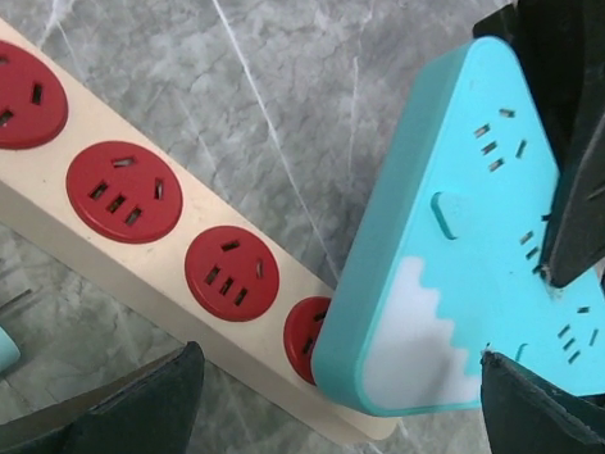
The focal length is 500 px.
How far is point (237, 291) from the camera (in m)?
0.181
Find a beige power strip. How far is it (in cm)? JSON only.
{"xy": [18, 185], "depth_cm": 14.8}
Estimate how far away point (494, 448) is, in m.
0.134
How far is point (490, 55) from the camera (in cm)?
16.9
